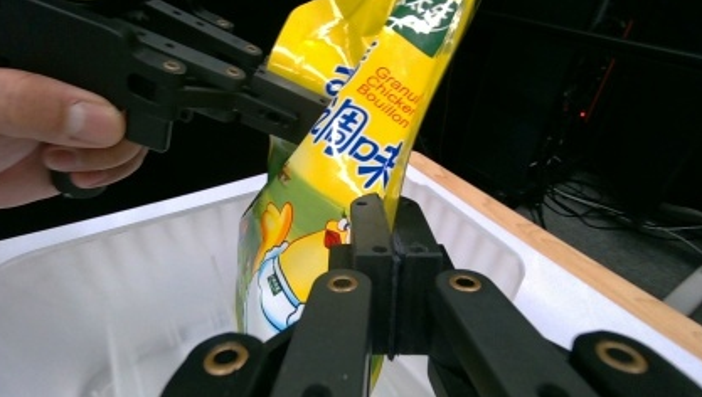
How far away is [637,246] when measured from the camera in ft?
4.610

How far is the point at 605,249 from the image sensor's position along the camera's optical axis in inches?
54.32

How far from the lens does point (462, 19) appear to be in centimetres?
11.0

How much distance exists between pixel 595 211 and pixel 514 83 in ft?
2.342

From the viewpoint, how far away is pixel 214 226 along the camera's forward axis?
0.724ft

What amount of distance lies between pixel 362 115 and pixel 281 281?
5.9 centimetres

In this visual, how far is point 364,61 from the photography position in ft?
0.364

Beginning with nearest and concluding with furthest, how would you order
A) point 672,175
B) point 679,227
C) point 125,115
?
point 125,115 < point 672,175 < point 679,227

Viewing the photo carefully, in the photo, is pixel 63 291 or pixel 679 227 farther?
pixel 679 227

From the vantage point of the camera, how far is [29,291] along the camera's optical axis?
7.07 inches

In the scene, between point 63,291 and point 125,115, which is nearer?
point 125,115

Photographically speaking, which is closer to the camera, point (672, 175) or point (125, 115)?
point (125, 115)

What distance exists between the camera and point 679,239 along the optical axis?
4.647 ft

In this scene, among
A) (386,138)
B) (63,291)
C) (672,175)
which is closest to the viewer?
(386,138)

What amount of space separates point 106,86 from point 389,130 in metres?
0.099

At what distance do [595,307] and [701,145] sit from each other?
132.3 cm

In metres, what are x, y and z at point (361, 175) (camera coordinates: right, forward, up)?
(0.003, 0.108, 0.007)

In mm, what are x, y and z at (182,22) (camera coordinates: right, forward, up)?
(-71, 154, 74)

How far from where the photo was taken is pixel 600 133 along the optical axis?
64.88 inches

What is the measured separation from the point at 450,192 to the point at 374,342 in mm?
378

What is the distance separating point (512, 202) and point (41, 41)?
5.292ft

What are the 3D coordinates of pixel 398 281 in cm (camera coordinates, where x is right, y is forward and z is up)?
(1.0, 7.9, -1.8)

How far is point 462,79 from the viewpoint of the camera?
1.282 m
